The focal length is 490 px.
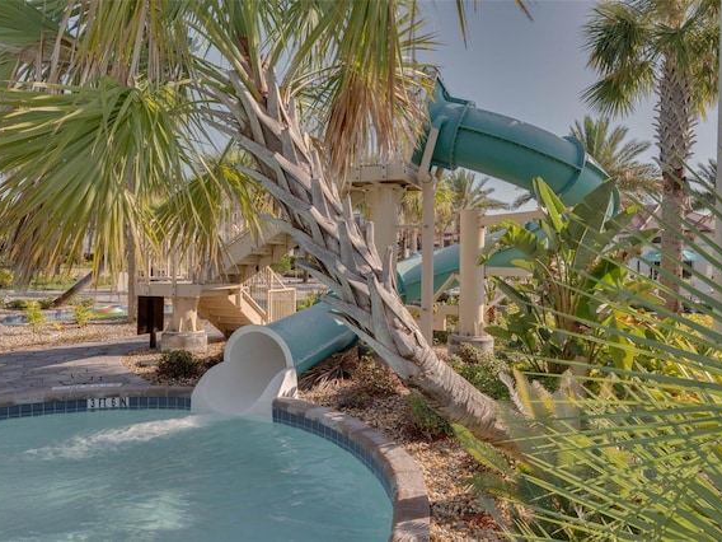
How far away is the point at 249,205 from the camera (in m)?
6.21

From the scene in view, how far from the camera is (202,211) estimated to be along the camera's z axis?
23.9 feet

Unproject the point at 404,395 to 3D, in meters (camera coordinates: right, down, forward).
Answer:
(0.71, 2.02, 7.98)

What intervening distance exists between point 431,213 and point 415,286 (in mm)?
2253

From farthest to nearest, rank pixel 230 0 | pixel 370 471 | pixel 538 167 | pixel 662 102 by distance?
pixel 662 102 > pixel 538 167 > pixel 370 471 > pixel 230 0

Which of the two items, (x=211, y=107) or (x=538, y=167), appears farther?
(x=538, y=167)

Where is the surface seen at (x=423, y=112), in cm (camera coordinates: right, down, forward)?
(85, -213, 662)

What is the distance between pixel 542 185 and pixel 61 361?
10650 mm

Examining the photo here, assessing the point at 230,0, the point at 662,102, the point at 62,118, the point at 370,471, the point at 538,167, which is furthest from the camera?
the point at 662,102

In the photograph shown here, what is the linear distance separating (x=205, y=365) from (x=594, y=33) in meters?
13.1

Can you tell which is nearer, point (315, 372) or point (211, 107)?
point (211, 107)

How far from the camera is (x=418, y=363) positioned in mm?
4373

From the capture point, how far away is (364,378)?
890 centimetres

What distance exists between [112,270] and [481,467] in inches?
162

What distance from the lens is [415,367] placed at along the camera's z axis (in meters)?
4.36

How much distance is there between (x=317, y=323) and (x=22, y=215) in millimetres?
6458

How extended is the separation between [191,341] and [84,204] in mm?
8486

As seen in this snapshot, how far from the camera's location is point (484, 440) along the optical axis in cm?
482

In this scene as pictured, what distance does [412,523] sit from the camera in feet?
12.6

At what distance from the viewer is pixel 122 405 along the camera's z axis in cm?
835

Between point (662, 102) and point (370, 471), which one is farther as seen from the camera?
point (662, 102)

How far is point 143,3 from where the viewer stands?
9.49ft

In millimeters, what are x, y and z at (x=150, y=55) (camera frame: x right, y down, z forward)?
(-1562, -1600, 3607)
